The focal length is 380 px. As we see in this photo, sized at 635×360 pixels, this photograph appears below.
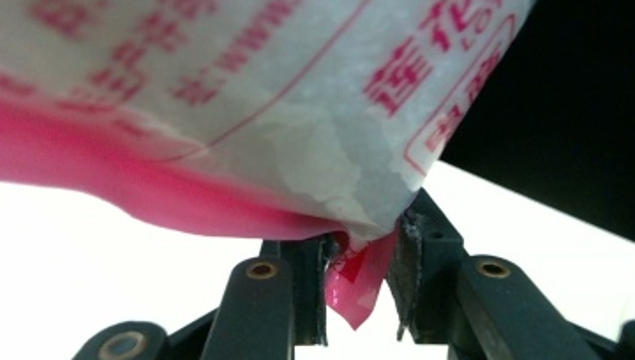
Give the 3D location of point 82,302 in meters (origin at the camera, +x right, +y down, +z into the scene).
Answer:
(-0.095, 0.050, 0.155)

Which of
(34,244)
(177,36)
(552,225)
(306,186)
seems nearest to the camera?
(177,36)

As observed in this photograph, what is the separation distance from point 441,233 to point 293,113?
0.041 m

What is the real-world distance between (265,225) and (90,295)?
0.130 m

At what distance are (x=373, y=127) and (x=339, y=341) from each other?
4.72 inches

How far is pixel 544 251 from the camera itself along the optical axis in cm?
22.8

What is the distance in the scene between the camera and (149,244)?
18.8 centimetres

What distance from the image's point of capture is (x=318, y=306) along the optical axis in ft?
0.256

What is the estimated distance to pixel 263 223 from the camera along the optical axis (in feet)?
0.220

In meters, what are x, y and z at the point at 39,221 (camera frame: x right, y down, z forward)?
(-0.138, 0.021, 0.190)

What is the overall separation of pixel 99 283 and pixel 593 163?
0.313 metres

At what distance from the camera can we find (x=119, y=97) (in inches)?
1.72

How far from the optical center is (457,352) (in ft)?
0.235

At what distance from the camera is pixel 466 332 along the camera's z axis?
0.070 meters

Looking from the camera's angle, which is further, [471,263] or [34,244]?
[34,244]

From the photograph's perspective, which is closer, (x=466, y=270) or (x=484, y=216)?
(x=466, y=270)

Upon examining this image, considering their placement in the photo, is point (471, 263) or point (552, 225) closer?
point (471, 263)

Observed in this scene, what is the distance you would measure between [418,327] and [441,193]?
20.6 cm

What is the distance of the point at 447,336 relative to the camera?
79mm

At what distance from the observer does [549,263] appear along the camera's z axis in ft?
0.718

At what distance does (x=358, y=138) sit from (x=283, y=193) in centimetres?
1.5

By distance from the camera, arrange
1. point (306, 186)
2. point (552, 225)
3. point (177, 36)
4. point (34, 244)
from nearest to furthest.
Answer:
1. point (177, 36)
2. point (306, 186)
3. point (34, 244)
4. point (552, 225)

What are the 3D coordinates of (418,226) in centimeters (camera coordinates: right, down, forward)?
(2.1, 1.0, 7.8)
